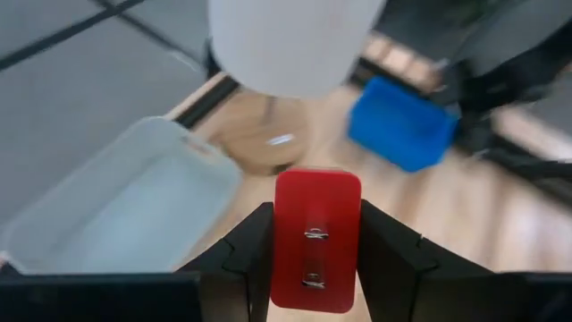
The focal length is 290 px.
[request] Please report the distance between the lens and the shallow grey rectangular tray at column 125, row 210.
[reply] around 0.364 metres
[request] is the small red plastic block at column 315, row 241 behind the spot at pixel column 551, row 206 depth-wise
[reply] no
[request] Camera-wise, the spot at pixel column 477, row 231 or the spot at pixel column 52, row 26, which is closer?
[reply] the spot at pixel column 477, row 231
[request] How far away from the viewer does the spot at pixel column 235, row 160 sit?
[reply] around 0.425 metres
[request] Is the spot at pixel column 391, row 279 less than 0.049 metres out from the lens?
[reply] no
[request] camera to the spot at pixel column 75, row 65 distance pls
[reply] around 1.418 metres
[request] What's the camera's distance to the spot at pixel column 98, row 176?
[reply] around 0.328 metres
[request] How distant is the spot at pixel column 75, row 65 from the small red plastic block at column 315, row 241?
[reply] around 1.774 metres
